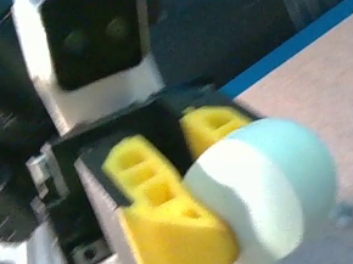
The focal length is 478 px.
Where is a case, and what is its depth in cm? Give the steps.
Location: (262, 187)
Edges: (232, 133), (307, 238)
Apparent span = sqrt((307 - 232)^2 + (238 - 133)^2) = 129 px
Physical span: about 3.8 cm
Distance from the camera = focal length * physical span / apparent span = 478 * 3.8 / 129 = 14.1 cm
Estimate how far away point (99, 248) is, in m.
0.210
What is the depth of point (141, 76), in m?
0.214
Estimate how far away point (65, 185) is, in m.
0.196
